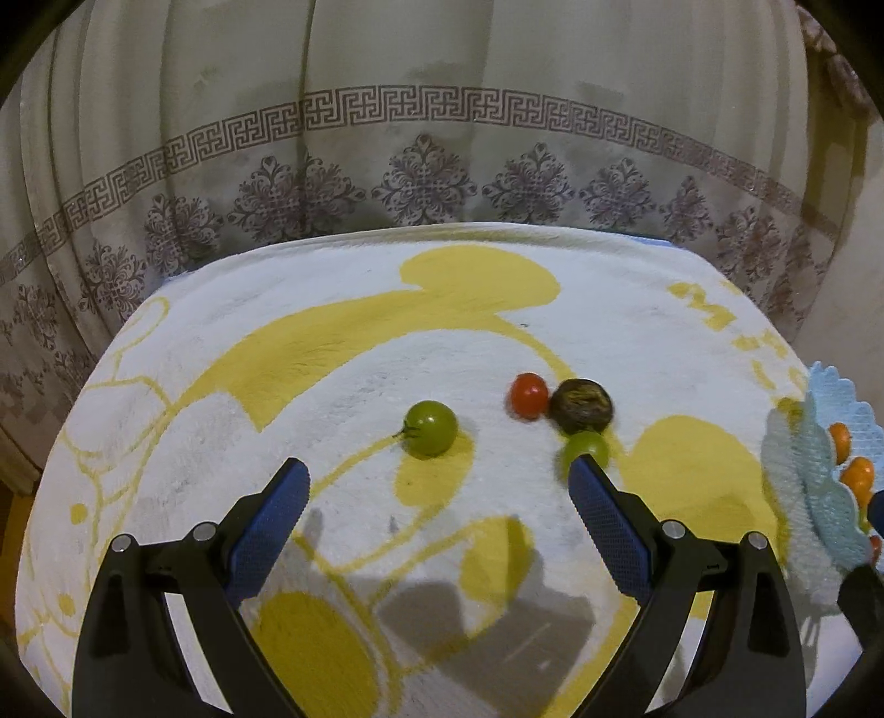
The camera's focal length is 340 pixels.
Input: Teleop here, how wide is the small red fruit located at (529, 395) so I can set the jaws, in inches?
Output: around 1.0 in
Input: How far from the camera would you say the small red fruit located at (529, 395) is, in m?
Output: around 0.195 m
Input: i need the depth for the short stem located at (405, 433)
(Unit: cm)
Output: around 17.8 cm
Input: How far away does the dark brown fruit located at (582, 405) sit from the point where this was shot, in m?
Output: around 0.187 m
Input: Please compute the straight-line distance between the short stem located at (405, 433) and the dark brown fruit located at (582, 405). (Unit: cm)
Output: around 10.3 cm
